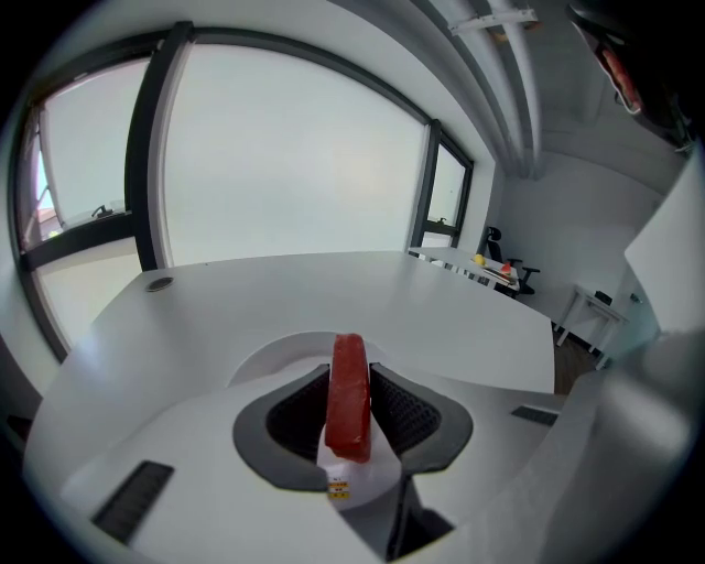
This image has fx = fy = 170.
<question>Judge whether the spot at column 235, row 182 lies more than 40 centimeters away from the camera.</question>
<answer>yes</answer>
<question>Check whether the spot at column 423, row 210 lies at a greater depth than the spot at column 313, row 203.</question>
<answer>yes</answer>
<question>Verify: the spot at column 407, row 258 has smaller depth from the camera than the spot at column 495, row 310.</question>
<answer>no</answer>
<question>closest to cam between the spot at column 418, row 229 and the spot at column 366, row 313? Answer in a sentence.</question>
<answer>The spot at column 366, row 313 is nearer the lens.</answer>
